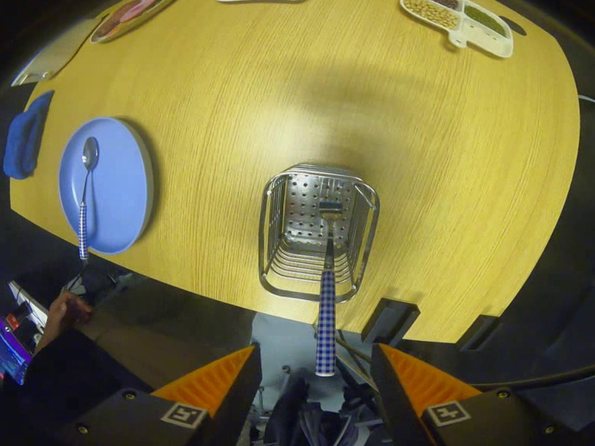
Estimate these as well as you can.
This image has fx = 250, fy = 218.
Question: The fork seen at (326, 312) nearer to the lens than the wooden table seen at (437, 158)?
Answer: yes

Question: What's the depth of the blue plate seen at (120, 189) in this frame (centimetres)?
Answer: 27 centimetres or so.

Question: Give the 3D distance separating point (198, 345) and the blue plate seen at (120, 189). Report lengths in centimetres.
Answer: Roughly 34 centimetres in a straight line.

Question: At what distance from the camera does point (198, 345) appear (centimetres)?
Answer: 40 centimetres or so.

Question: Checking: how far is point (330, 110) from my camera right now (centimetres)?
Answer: I'd say 23 centimetres.

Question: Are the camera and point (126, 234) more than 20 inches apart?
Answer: no

